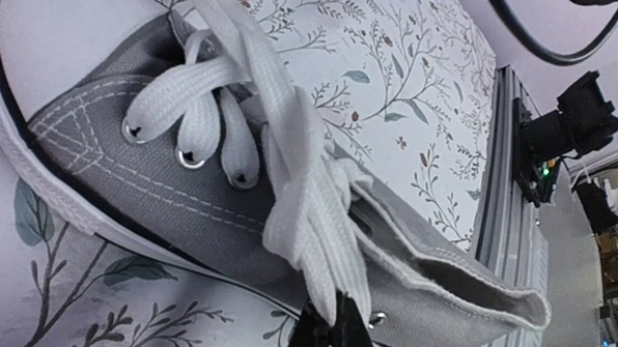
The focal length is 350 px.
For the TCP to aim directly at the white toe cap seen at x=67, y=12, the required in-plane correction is 7.8 cm to the left and 8.4 cm up.
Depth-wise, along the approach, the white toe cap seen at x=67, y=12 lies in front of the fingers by 2.6 cm.
